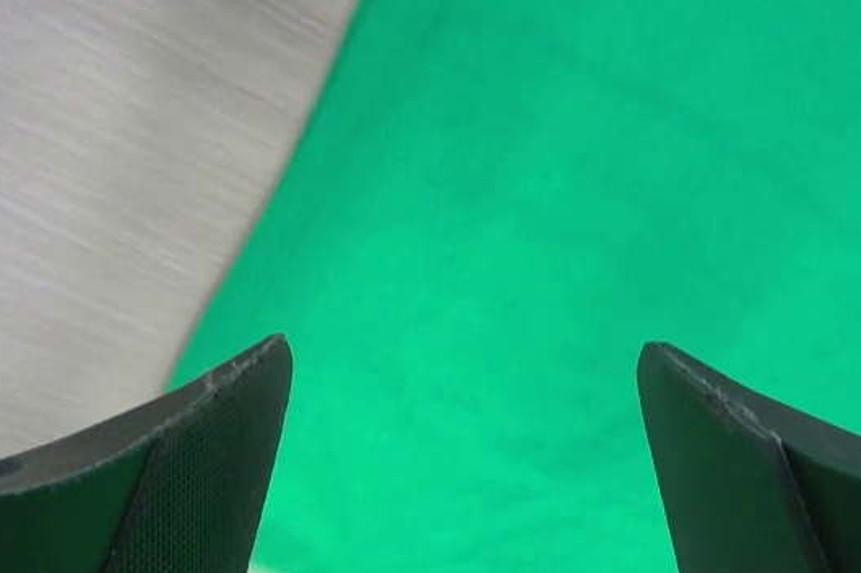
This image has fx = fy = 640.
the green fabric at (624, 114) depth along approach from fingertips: 18.5 centimetres
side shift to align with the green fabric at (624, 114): right 7.6 centimetres
